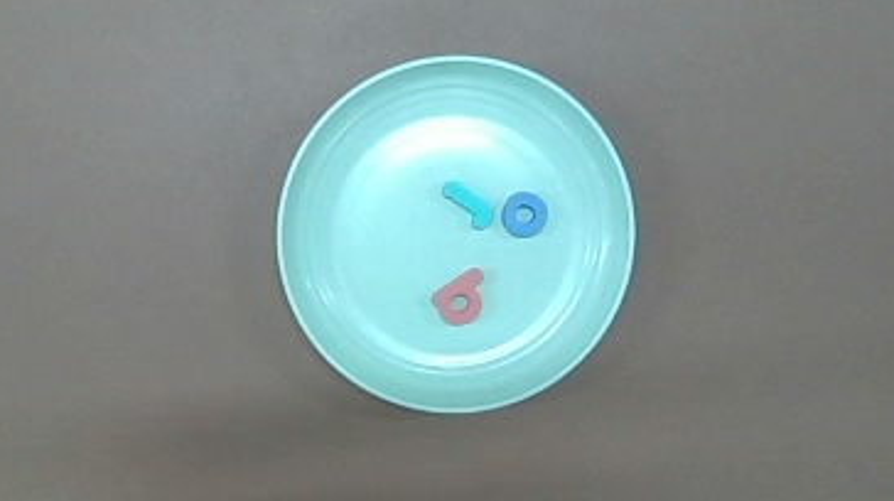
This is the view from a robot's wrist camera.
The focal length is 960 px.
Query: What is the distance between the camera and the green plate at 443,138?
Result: Roughly 53.5 cm.
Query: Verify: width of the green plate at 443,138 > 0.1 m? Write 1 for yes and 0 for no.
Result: 1
